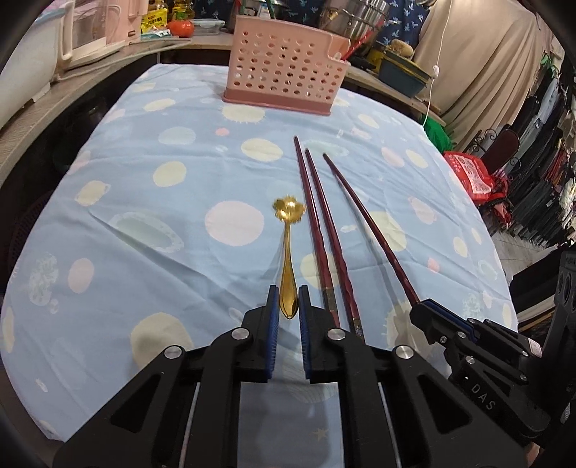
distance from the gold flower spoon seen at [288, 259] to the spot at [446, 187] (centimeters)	35.0
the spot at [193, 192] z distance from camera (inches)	7.2
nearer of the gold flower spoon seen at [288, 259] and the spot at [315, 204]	gold flower spoon seen at [288, 259]
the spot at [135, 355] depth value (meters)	0.101
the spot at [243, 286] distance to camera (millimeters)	149
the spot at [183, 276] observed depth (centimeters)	14.1
